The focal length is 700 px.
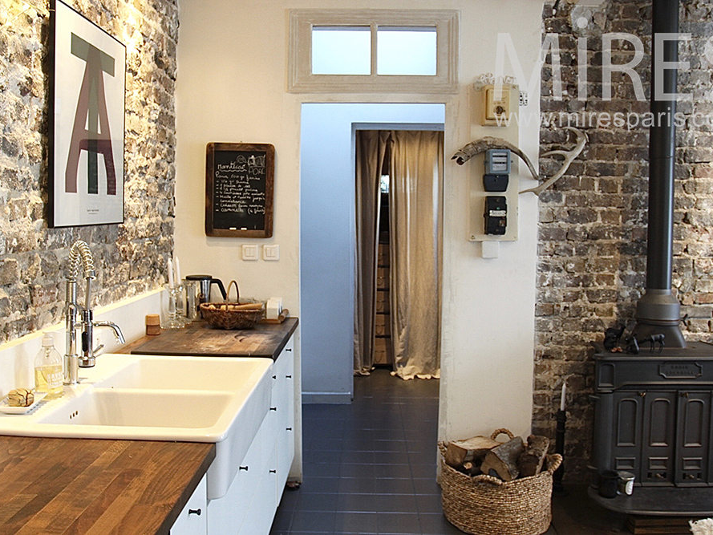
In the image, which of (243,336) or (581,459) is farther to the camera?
(581,459)

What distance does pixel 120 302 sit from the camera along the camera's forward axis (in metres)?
3.07

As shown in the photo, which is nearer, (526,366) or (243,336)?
(243,336)

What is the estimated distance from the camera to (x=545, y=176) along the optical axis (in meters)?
3.87

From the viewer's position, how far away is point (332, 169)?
18.1 ft

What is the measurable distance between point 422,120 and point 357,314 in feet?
6.10

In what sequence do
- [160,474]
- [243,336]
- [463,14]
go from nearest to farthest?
[160,474]
[243,336]
[463,14]

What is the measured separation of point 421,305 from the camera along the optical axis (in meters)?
6.43

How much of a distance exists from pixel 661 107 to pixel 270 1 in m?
2.17

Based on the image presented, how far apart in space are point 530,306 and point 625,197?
0.80 meters

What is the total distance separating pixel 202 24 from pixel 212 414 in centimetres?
249

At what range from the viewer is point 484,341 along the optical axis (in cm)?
394

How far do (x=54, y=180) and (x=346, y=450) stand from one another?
2712 millimetres

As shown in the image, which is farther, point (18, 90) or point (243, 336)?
point (243, 336)

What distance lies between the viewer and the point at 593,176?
387 centimetres

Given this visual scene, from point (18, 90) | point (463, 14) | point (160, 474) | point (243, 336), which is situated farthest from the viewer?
point (463, 14)

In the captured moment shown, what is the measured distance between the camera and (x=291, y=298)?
3959 millimetres

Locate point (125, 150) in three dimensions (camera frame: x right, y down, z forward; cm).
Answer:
(-103, -52, 313)

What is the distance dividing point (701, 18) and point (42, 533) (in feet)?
13.0

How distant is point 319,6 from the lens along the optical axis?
151 inches

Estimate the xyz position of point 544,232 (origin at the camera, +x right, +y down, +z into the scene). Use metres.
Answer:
(1.04, -0.20, 3.89)

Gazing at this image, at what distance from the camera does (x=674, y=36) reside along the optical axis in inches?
143

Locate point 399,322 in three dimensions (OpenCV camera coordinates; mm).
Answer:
(399, 502, 6447)
